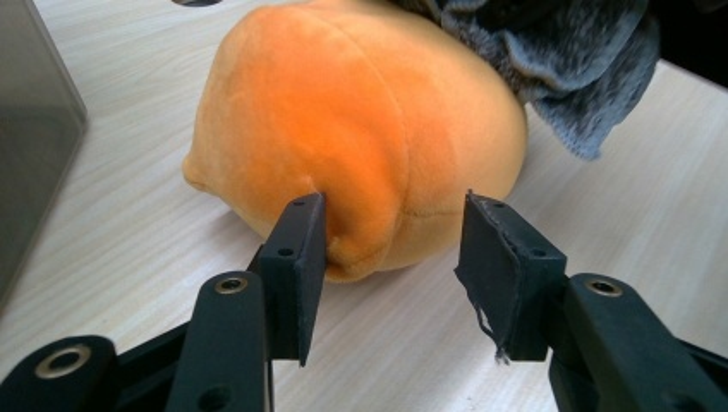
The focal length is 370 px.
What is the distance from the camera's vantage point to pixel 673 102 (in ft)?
0.97

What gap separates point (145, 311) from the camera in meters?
0.16

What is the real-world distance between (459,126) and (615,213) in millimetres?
154

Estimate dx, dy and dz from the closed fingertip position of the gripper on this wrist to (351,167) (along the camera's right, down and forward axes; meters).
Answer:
(-0.013, -0.019, -0.005)

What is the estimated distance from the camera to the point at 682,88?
0.31 m

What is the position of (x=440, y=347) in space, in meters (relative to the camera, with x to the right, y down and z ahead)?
(0.034, 0.063, 0.166)

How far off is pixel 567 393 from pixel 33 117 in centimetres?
23.0

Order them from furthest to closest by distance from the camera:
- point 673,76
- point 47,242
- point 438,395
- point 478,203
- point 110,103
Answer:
point 673,76
point 110,103
point 47,242
point 438,395
point 478,203

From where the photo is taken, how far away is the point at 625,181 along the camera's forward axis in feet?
0.78

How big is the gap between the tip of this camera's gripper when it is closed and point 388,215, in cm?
1.0

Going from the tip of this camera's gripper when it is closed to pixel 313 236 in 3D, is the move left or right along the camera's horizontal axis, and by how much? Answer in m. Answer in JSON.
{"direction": "left", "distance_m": 0.021}

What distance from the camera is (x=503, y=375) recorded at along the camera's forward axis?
0.529ft

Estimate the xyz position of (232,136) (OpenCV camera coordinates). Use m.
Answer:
(-0.047, -0.025, 0.132)

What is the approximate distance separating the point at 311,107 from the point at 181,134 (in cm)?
13.8

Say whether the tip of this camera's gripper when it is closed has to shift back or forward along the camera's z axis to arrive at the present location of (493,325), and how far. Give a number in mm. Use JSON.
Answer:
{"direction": "back", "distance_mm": 29}

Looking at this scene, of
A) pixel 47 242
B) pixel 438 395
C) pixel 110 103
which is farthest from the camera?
pixel 110 103

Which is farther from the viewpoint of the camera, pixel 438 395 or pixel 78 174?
pixel 78 174

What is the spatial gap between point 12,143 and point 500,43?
0.21 metres

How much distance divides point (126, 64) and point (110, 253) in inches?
5.97

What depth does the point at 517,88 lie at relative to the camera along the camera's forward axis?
0.15 m

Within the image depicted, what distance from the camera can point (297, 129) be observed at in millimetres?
117

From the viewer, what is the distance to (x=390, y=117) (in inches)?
4.67

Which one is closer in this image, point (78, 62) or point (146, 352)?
point (146, 352)

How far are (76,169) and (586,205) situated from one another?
291 millimetres

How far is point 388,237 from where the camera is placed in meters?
0.13

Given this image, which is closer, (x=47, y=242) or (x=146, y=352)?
(x=146, y=352)

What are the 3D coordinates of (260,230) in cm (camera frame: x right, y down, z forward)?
(-4.0, 0.9, 14.2)
